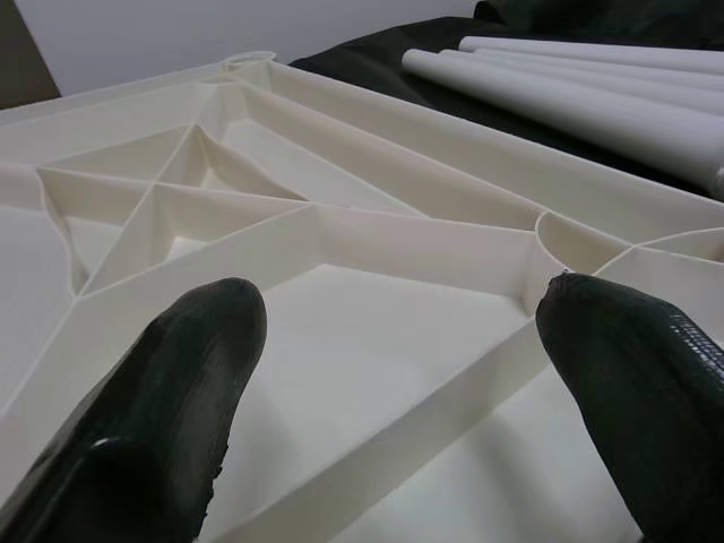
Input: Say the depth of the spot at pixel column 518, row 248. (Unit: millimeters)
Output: 182 mm
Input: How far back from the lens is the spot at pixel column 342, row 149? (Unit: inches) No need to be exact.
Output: 12 in
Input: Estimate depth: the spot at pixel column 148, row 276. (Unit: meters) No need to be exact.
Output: 0.18 m
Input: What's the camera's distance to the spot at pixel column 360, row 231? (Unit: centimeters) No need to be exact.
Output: 21 cm
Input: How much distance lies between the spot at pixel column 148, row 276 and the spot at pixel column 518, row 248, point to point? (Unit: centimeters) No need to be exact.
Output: 15 cm
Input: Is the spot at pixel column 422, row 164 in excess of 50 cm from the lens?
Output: nope
